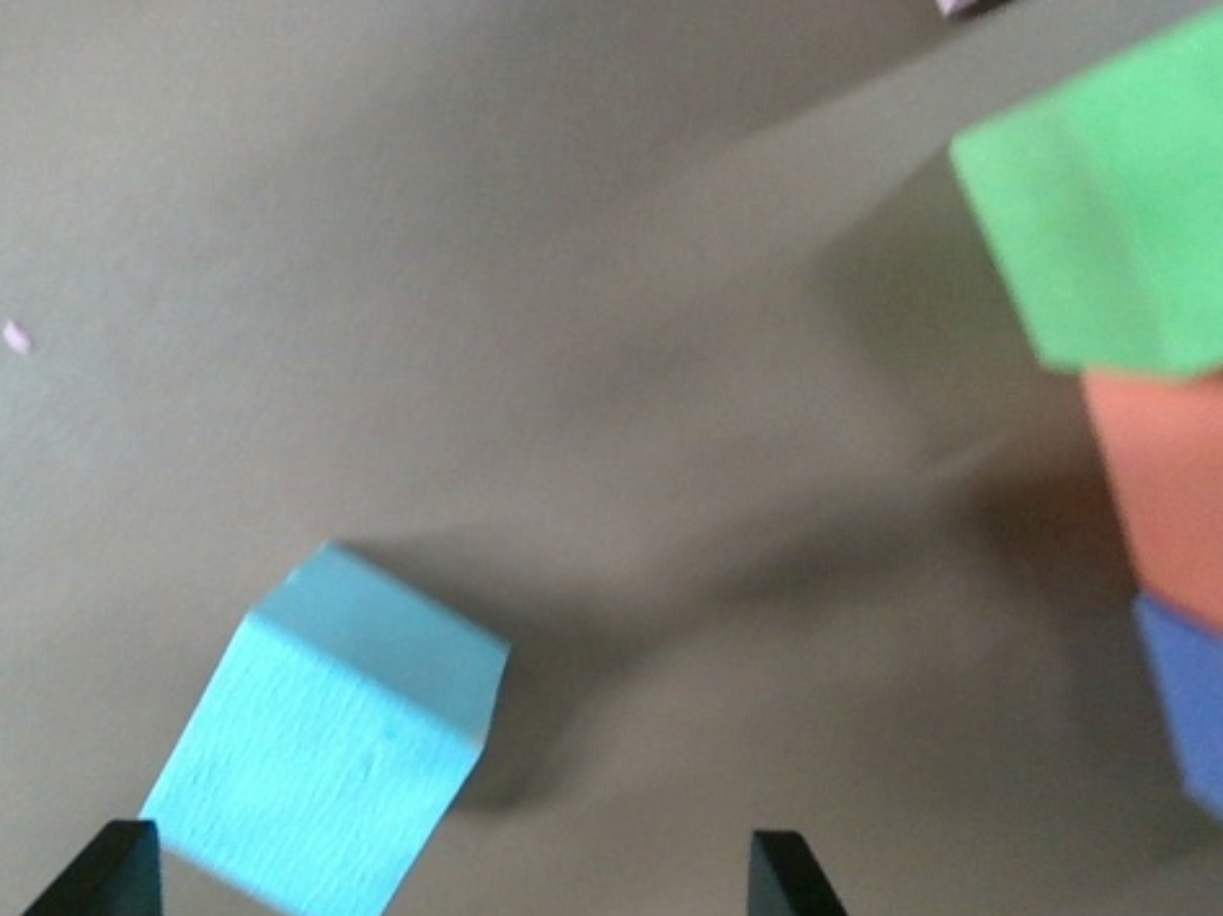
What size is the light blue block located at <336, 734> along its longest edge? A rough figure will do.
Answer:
8 centimetres
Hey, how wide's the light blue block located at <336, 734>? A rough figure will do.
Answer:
6 centimetres
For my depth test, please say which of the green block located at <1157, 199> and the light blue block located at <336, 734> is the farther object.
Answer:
The light blue block
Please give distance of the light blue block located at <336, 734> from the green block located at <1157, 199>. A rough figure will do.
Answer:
19 centimetres
